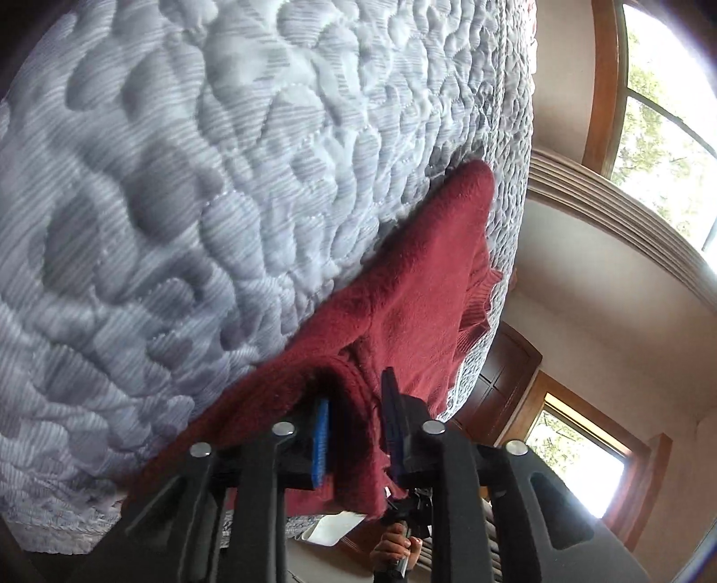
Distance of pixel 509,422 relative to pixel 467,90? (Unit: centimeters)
Approximately 181.9cm.
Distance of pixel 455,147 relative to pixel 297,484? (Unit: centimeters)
Approximately 21.6cm.
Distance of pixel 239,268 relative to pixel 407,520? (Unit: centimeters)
Approximately 55.8cm.
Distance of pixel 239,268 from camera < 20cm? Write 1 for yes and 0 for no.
1
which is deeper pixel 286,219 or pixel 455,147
Pixel 455,147.
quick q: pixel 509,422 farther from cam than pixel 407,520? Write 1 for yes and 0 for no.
1
